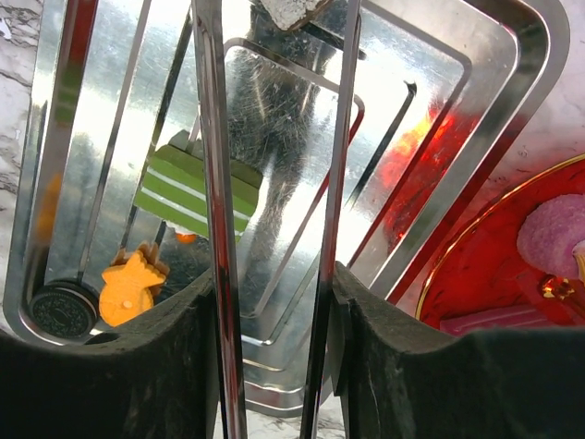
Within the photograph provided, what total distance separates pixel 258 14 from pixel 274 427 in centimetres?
33.7

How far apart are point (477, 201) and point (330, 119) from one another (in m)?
0.112

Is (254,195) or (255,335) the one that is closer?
(254,195)

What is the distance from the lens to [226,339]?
0.393ft

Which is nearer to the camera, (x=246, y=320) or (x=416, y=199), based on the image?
(x=416, y=199)

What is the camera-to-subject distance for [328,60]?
0.201m

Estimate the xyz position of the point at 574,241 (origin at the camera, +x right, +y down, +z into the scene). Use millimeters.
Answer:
(172, 14, 219)

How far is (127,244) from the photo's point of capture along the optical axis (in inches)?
9.83

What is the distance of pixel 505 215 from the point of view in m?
0.242

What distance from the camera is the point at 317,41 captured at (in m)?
0.197

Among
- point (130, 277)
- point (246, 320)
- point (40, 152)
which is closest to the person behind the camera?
point (40, 152)

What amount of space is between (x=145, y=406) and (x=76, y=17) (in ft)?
0.670

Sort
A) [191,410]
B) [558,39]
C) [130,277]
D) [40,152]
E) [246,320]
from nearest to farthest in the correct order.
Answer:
[191,410], [558,39], [40,152], [130,277], [246,320]

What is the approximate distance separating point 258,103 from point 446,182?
0.127m

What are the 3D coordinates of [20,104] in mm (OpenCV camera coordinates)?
(-158, -67, 210)

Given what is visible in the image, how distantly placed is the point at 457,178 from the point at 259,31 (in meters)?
0.146

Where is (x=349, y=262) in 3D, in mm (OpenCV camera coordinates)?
(41, 31, 259)

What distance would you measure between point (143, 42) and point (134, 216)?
0.107 m

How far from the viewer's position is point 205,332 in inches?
3.83

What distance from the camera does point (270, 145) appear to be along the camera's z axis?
0.222m

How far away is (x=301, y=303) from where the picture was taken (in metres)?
0.275

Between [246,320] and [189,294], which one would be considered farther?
[246,320]

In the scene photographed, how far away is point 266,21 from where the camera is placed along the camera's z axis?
0.631 ft
